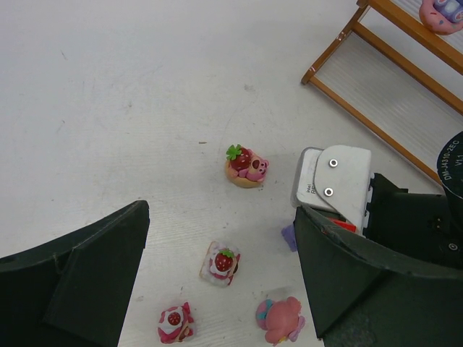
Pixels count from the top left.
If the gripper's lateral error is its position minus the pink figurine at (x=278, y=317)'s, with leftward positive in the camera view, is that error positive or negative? positive
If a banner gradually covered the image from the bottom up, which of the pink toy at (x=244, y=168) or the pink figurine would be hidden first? the pink figurine
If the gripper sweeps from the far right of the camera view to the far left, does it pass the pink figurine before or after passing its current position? before
